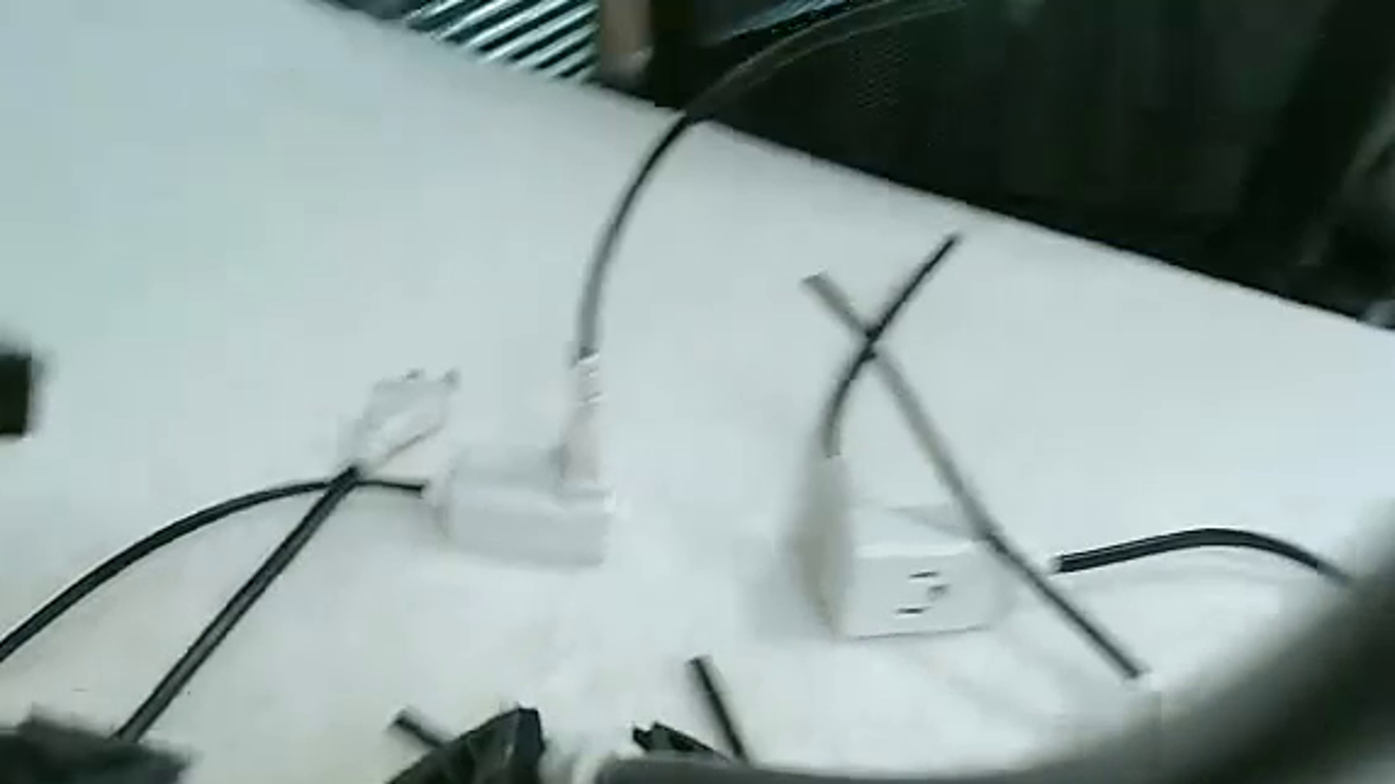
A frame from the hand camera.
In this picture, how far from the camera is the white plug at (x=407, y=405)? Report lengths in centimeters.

34.9 centimeters

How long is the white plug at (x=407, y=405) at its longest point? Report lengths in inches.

1.6 inches

